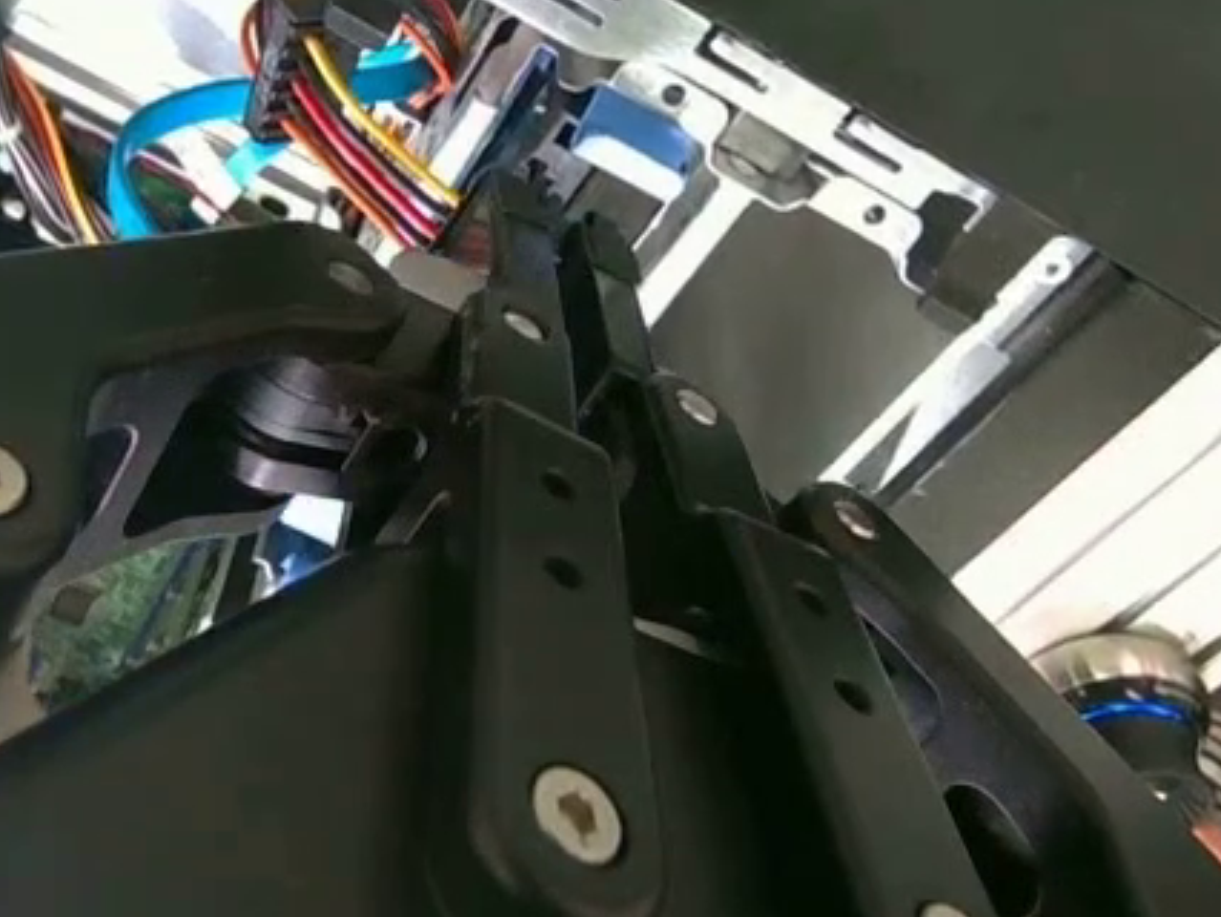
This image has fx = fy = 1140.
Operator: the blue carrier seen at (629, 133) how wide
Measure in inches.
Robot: 0.4 inches
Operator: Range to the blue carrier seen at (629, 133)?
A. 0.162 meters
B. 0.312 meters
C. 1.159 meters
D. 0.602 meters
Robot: A
